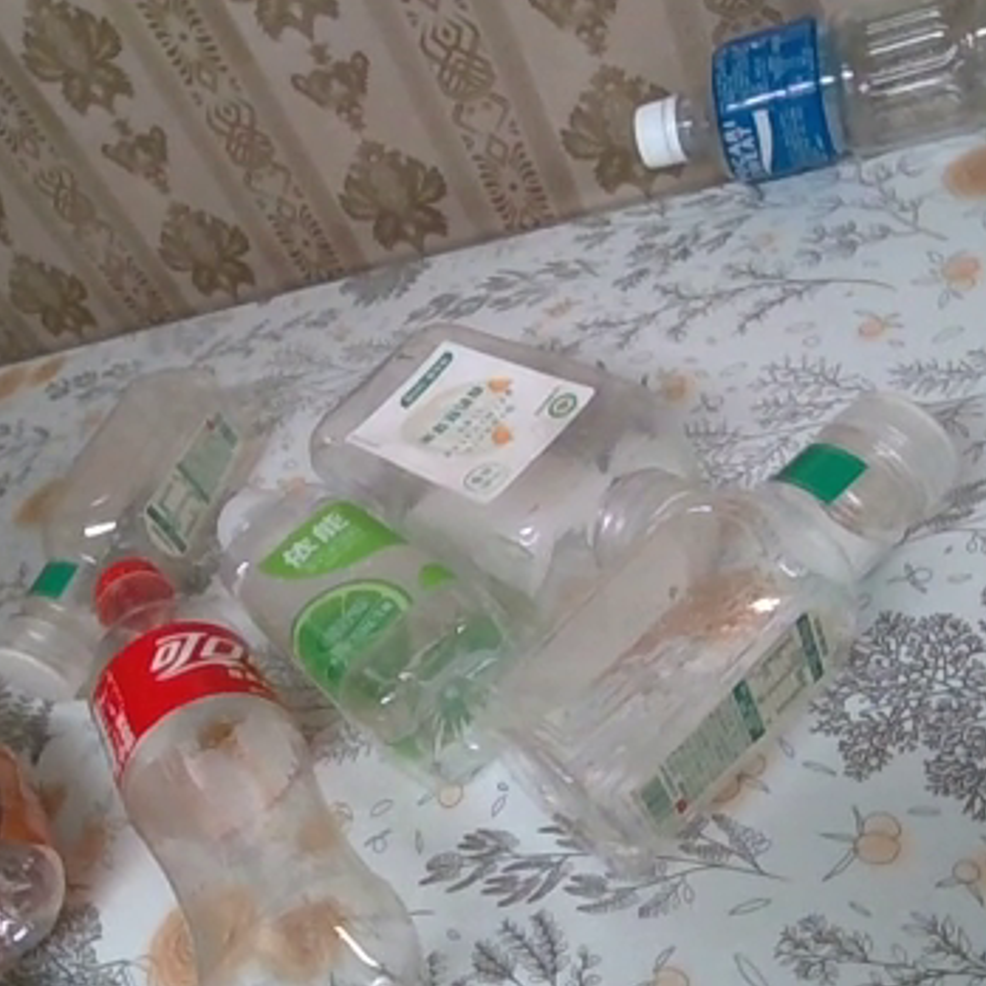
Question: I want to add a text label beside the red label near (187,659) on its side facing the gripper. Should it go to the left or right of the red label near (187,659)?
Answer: Right

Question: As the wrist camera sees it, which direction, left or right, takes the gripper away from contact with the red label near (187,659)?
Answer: Right

